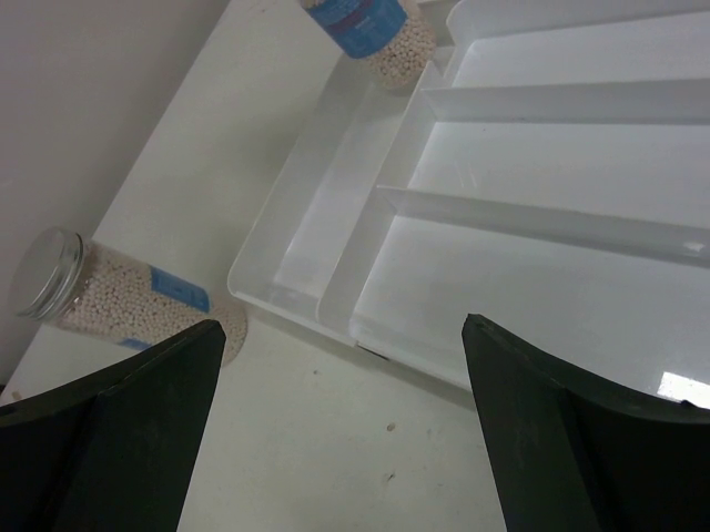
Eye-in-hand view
Distance of the point at (671, 256) from camera < 10cm? (yes/no)
=> no
From the camera, how far is the point at (61, 84), in cm? Leave out the unit.
=> 58.6
Tell me the distance between the camera and the point at (462, 206). In cm, please. Leave out the unit.
=> 26.7
How far is it from the point at (61, 84) over to the point at (510, 180), in cm? Leave out the unit.
=> 61.8
